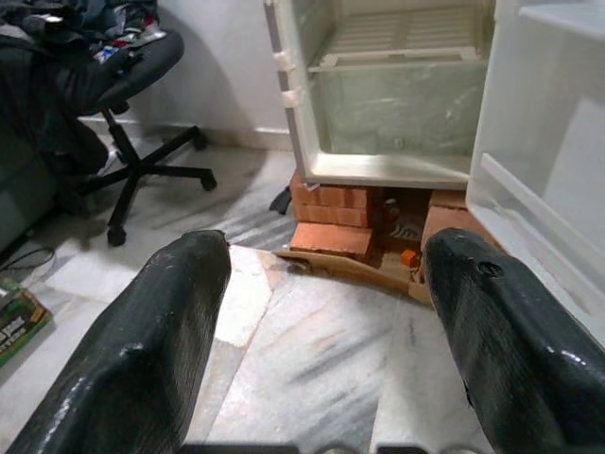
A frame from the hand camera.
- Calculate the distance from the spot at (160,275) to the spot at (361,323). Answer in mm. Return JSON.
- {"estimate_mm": 845}
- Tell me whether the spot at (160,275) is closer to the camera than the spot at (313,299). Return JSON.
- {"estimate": true}
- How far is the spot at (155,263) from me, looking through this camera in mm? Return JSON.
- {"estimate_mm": 74}
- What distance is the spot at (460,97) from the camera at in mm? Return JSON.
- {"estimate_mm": 779}
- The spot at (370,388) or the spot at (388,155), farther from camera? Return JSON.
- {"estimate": "spot at (388,155)"}
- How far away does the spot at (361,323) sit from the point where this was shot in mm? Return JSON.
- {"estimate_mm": 874}
